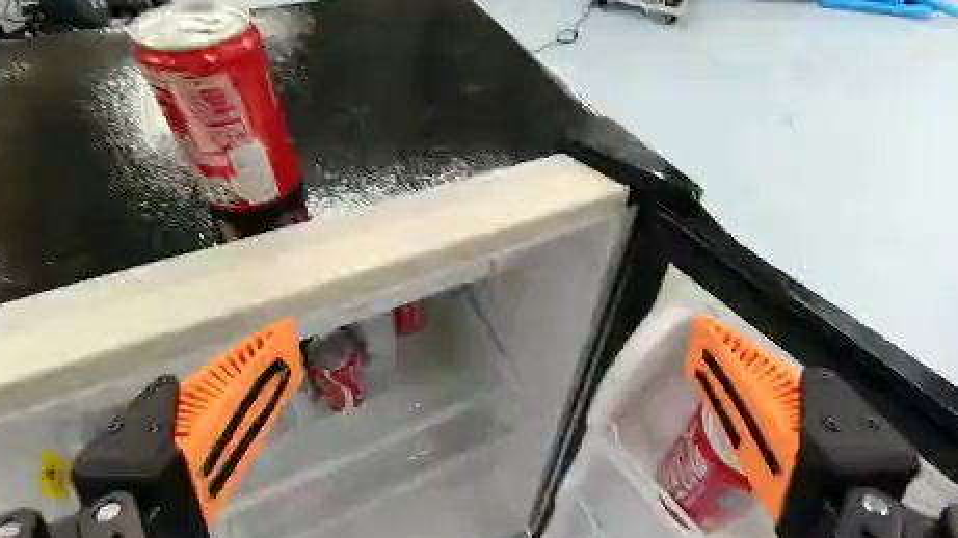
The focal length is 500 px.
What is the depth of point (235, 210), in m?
0.292
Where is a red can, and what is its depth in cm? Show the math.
Location: (225, 117)
Edge pixels: (182, 4), (257, 209)
Size in pixels = √((257 − 182)² + (209 − 4)²) = 218 px
Actual size ≈ 11.1 cm
Distance from the camera = focal length × actual size / size in pixels = 500 × 11.1 / 218 = 25.5 cm
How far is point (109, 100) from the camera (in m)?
0.376
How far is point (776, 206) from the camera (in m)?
1.571
